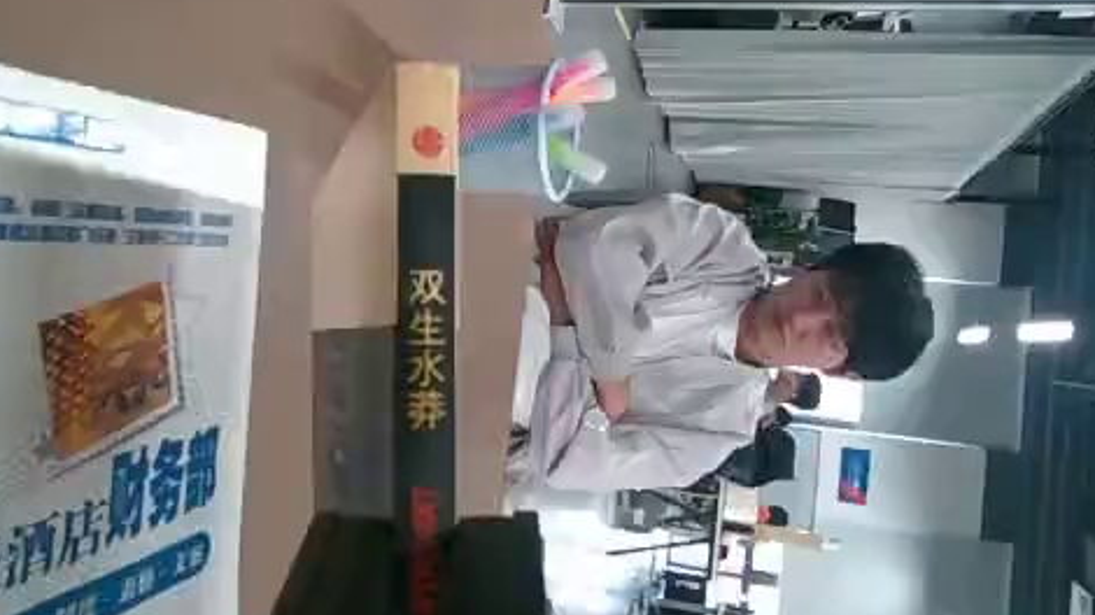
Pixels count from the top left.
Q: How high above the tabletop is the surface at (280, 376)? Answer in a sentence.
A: Its height is 0.0 cm.
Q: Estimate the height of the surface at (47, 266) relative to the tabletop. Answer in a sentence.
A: Its height is 4.6 cm.
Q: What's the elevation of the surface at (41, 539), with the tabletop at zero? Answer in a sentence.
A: It's 4.6 cm up.
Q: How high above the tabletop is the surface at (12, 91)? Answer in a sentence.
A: Its height is 4.6 cm.
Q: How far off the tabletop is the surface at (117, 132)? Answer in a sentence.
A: It's 4.6 cm up.
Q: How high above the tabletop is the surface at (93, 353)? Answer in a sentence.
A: Its height is 4.6 cm.
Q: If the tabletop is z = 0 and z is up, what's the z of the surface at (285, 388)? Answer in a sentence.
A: It's 0.0 cm up.
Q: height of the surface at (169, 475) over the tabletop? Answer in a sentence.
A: Its height is 4.5 cm.
